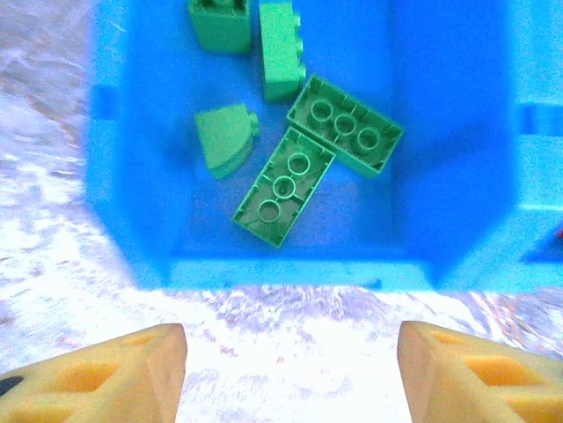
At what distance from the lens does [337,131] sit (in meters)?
0.201

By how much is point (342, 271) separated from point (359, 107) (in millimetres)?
99

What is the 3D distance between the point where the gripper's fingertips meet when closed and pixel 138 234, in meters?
0.072

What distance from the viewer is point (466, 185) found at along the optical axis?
0.139 meters

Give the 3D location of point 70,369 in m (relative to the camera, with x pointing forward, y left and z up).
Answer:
(0.069, 0.043, -0.032)

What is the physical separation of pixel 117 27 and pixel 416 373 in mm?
134

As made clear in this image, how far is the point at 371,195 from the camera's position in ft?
0.725

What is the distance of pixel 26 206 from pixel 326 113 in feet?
0.638

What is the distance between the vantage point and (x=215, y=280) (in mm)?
163

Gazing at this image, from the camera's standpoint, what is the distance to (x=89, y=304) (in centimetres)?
21.0

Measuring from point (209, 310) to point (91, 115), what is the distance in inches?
5.54

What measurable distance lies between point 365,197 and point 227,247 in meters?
0.093

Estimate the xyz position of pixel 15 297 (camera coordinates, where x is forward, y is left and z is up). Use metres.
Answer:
(0.208, 0.164, -0.052)

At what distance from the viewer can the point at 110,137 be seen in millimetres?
109

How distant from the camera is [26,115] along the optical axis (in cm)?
21.7

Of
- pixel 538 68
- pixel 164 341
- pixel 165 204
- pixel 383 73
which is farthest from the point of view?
pixel 383 73

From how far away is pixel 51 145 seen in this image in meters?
0.217

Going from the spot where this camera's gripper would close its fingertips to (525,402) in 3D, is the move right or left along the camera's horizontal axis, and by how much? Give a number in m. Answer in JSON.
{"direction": "right", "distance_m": 0.038}

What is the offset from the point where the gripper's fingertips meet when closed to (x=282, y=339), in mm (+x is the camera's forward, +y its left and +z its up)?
(122, 3, -44)

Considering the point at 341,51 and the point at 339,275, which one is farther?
the point at 341,51

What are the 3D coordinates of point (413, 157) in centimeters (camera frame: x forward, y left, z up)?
(18.7, -7.0, 3.0)

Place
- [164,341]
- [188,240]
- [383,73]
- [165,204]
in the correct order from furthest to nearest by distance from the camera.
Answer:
[383,73] → [188,240] → [165,204] → [164,341]

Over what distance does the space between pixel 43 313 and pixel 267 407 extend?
0.487 ft

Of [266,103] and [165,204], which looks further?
[266,103]

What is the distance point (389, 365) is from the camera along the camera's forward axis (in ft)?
0.713

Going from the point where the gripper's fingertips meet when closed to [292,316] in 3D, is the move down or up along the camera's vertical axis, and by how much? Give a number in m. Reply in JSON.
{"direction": "down", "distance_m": 0.031}
